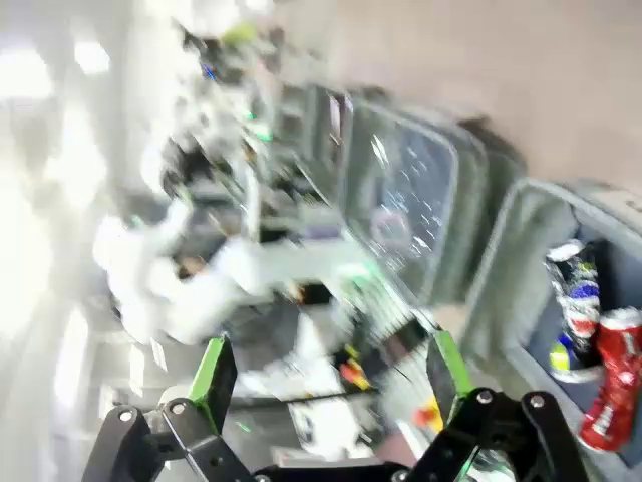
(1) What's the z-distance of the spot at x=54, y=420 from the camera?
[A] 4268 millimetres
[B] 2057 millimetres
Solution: B
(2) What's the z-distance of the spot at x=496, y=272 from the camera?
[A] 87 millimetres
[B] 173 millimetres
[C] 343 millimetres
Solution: C
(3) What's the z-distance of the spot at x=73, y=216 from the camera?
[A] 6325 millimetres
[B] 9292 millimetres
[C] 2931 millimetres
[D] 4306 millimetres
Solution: C
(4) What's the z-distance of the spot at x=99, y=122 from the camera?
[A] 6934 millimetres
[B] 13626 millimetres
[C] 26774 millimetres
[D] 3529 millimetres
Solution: D
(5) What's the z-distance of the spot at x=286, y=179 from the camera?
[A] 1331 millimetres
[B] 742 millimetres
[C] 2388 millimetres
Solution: C
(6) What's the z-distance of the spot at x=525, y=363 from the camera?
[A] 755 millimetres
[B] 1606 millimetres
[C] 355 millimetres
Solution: C
